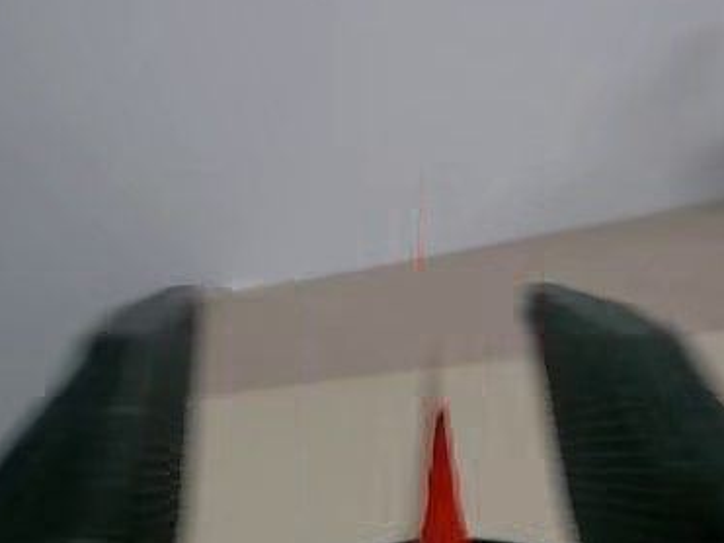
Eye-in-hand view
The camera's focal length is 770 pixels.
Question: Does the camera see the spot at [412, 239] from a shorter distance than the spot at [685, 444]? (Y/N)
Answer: N

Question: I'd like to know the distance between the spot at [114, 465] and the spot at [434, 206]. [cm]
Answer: Straight line: 58.1 cm.

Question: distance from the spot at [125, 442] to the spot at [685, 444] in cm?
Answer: It comes to 4.8 cm.

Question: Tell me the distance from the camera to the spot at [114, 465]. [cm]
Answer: Maybe 6.4 cm.

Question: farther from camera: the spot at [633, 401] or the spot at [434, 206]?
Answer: That's the spot at [434, 206].

